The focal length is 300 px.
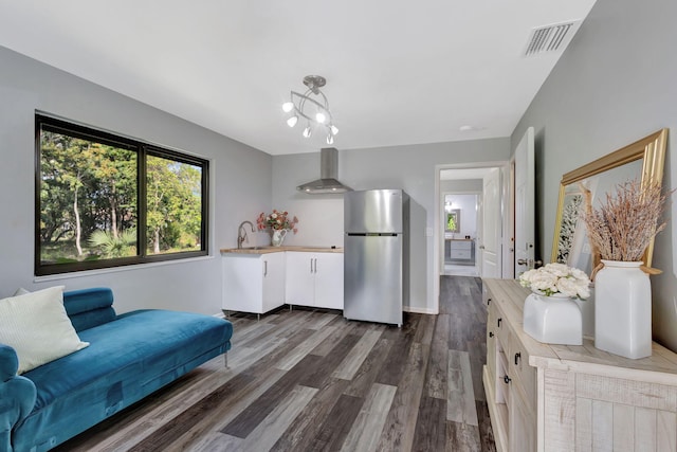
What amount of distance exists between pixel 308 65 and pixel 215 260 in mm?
2697

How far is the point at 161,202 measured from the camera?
10.8ft

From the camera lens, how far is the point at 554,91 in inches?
85.0

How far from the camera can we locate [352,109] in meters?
3.06

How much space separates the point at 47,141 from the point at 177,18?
1570 mm

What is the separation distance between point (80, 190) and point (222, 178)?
158 centimetres

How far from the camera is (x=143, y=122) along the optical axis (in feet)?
9.63

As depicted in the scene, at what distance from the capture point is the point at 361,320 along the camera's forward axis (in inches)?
154

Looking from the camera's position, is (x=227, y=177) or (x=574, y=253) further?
(x=227, y=177)

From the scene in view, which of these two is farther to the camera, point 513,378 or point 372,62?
point 372,62

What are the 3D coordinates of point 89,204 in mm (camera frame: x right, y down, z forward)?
(-2175, -185, 2621)

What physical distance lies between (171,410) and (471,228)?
9.80 meters

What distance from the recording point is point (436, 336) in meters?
3.38

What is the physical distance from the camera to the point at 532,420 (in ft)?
3.46

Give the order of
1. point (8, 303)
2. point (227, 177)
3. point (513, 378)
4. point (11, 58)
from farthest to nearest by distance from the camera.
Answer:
point (227, 177), point (11, 58), point (8, 303), point (513, 378)

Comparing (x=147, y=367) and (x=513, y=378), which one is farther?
(x=147, y=367)

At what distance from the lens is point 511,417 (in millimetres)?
1370

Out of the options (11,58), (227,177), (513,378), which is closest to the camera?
(513,378)

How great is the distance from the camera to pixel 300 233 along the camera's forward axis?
492 cm

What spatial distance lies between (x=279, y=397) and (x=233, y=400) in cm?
32

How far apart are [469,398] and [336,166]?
333 cm

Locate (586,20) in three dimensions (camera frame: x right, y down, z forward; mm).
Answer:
(1365, -1129, 1652)

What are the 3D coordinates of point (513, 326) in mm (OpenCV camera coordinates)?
(725, 416, 1243)
